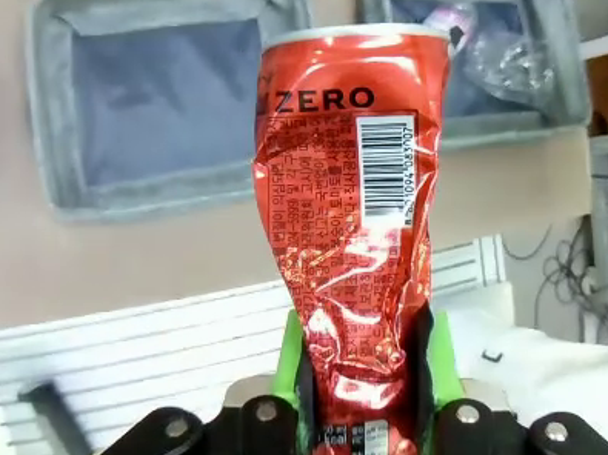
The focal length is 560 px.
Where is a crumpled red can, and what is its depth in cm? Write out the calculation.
Location: (347, 249)
Edges: (275, 259), (430, 265)
Apparent span = √((430 − 275)² + (265 − 259)²) = 155 px
True span ≈ 3.8 cm
Distance = focal length × true span ÷ apparent span = 560 × 3.8 ÷ 155 = 13.7 cm
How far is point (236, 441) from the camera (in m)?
0.10
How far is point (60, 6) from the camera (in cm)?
48.5
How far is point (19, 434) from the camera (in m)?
0.62
